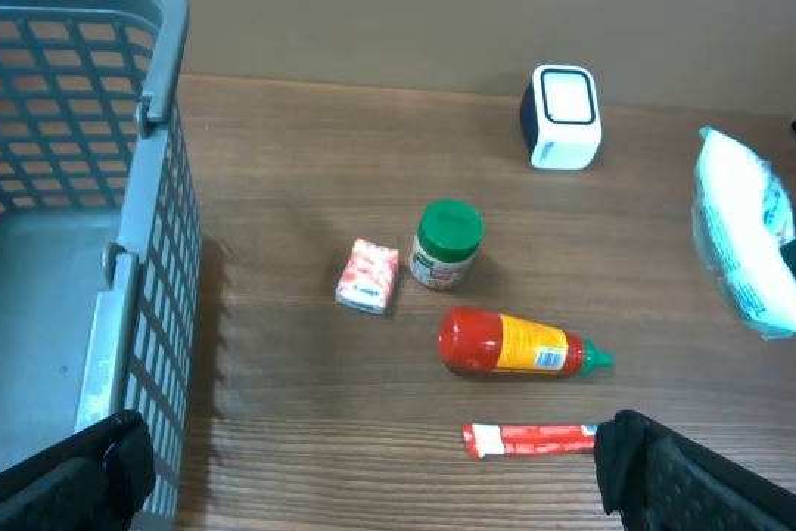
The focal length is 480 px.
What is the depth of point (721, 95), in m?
0.756
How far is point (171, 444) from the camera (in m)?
0.364
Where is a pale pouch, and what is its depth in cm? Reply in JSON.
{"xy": [742, 214], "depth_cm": 26.1}
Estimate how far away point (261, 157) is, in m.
0.631
